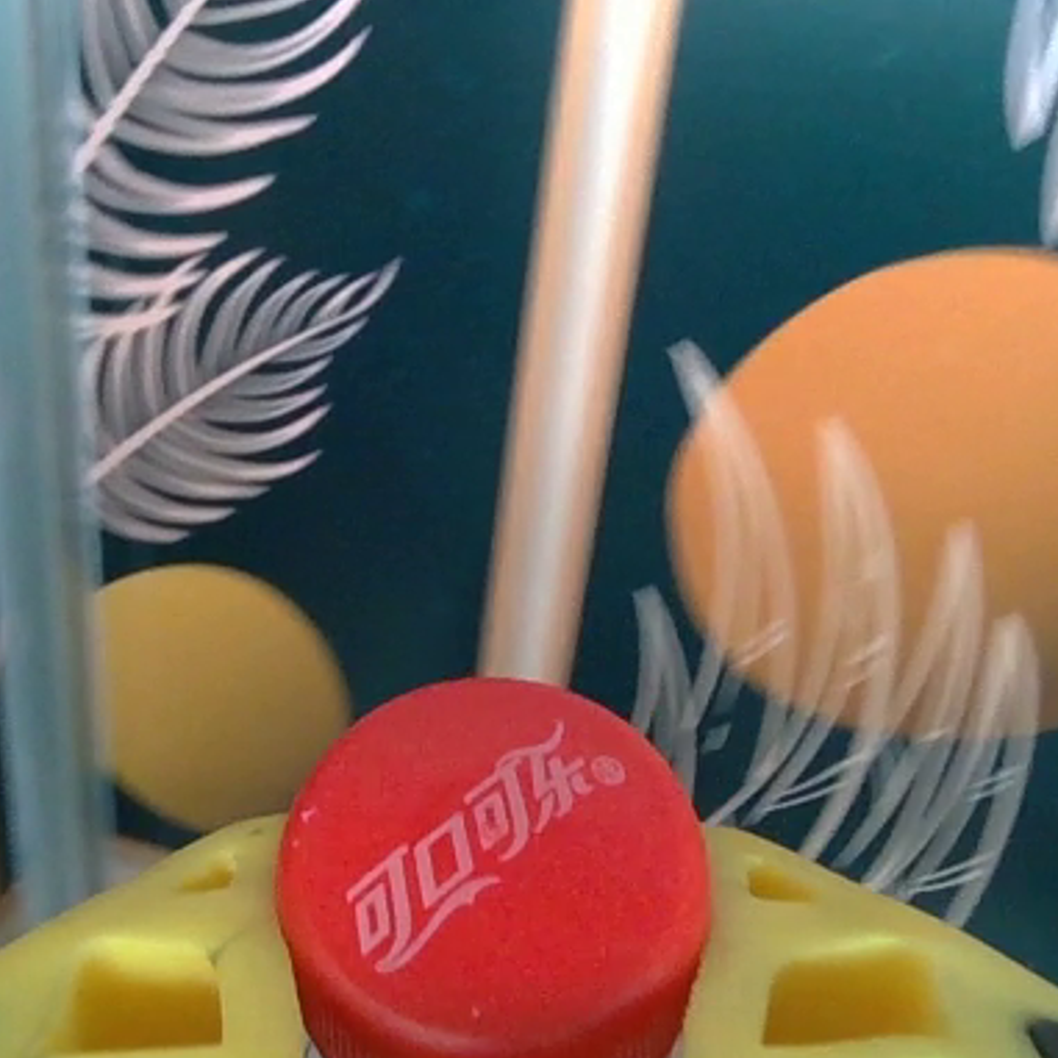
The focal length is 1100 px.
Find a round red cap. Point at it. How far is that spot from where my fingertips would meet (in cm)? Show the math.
Where the fingertips would meet: pixel (461, 900), depth ≈ 9.4 cm
Round red cap: pixel (495, 867), depth ≈ 7.7 cm
Forward = object depth − fingertip depth = 7.7 − 9.4 = -1.7 cm
Right of the fingertips ≈ 0.2 cm
Down from the fingertips ≈ -0.8 cm
Total distance = √(forward² + right² + down²) = √((-1.7)² + 0.2² + (-0.8)²) = 1.9 cm
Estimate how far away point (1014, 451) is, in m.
0.45
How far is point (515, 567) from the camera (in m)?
0.53
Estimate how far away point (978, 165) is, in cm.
41.4
